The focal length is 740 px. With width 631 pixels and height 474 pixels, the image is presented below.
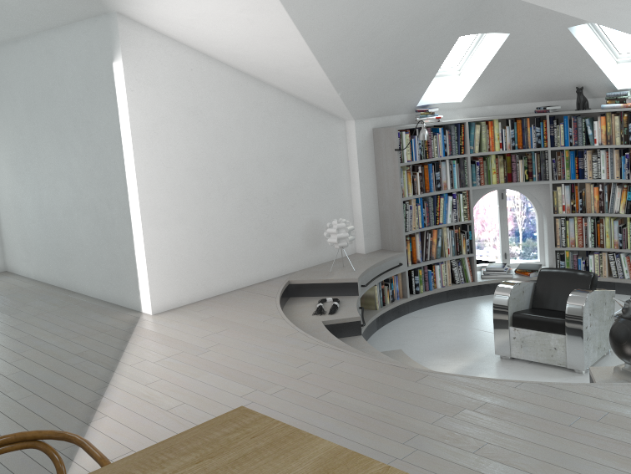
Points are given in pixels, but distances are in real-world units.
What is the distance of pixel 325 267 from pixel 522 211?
62.2ft

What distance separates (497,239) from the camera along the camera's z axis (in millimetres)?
25192

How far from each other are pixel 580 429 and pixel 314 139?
15.0 feet

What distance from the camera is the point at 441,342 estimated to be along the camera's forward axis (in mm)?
7266

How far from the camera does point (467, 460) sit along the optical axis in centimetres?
363

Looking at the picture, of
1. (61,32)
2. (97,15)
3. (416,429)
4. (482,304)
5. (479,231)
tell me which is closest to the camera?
(416,429)

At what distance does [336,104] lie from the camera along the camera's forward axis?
24.4 ft

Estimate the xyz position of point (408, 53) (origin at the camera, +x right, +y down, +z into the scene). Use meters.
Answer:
(0.89, -1.74, 6.96)

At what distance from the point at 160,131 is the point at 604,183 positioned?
16.1ft

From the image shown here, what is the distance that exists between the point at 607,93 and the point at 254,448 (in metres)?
6.94

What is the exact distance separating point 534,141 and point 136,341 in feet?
16.4

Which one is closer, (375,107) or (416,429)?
(416,429)

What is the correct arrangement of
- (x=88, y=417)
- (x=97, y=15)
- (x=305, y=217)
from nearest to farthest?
(x=88, y=417), (x=97, y=15), (x=305, y=217)

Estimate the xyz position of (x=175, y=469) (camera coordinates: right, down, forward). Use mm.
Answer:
(-391, 647, 2119)

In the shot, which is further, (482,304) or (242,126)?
(482,304)

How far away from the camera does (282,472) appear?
6.72ft

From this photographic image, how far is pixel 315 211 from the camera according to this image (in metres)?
7.80

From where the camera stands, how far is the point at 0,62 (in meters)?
8.00

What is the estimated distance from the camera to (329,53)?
619 centimetres

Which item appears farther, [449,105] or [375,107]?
[449,105]

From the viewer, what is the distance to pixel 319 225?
25.8 feet

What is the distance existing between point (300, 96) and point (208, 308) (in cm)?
234

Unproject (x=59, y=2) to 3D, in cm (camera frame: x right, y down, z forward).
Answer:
(-216, -197, 615)
